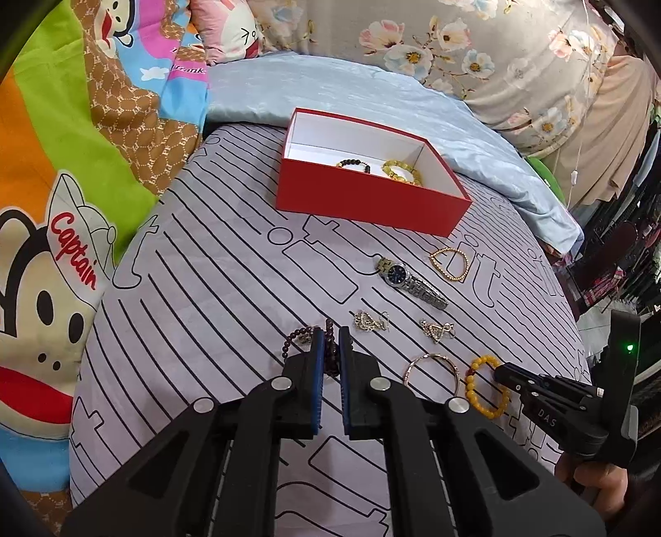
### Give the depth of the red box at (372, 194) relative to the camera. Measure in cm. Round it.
Roughly 26 cm from the viewpoint.

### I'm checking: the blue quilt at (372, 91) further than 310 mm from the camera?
yes

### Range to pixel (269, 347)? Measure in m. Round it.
Its depth is about 0.18 m.

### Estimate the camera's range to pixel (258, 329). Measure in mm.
Its depth is about 190 mm.

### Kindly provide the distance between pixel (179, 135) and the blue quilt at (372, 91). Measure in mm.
Just about 604 mm.

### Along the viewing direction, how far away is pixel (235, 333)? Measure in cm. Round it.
Looks like 18 cm.

